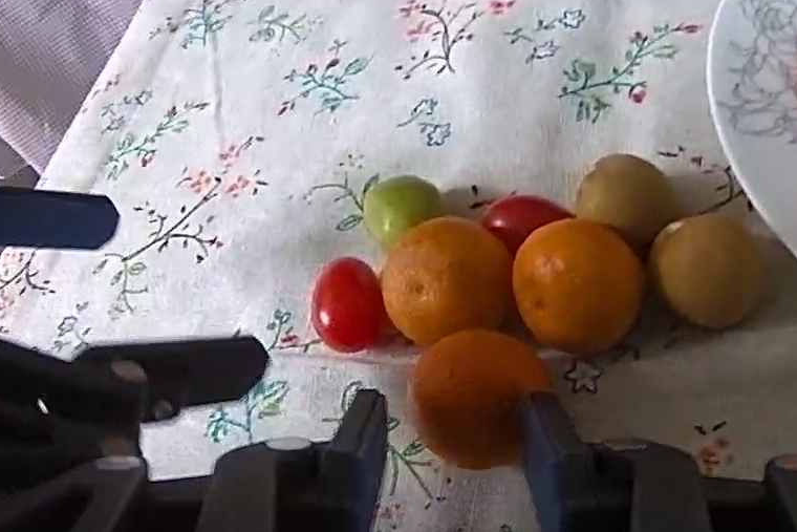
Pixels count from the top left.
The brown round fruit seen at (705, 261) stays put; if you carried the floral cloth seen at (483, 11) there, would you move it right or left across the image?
right
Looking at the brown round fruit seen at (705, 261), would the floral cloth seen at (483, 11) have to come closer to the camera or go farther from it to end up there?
closer
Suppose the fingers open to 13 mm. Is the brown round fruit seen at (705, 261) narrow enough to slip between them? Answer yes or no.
No
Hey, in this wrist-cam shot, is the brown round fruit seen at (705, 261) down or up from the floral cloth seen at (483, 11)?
down
